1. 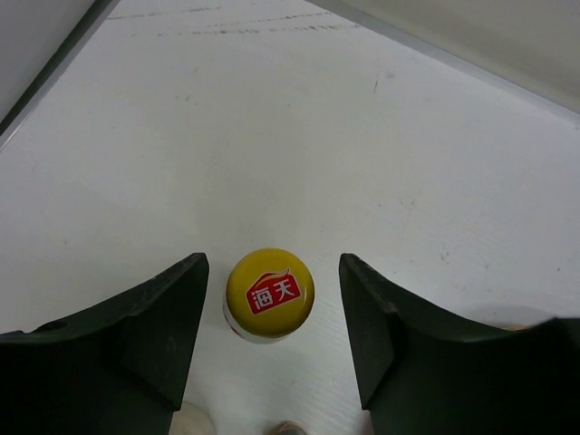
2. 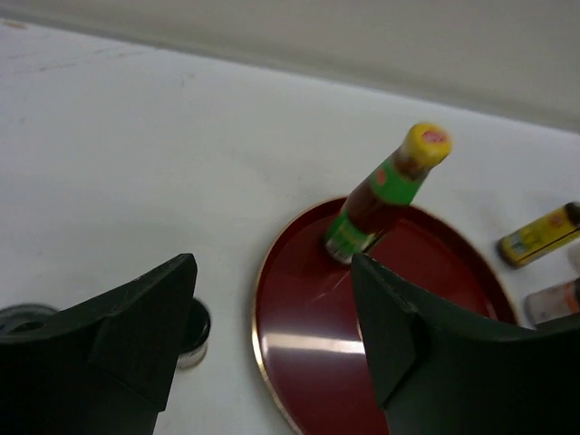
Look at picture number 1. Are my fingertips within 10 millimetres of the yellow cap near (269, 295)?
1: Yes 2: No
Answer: 2
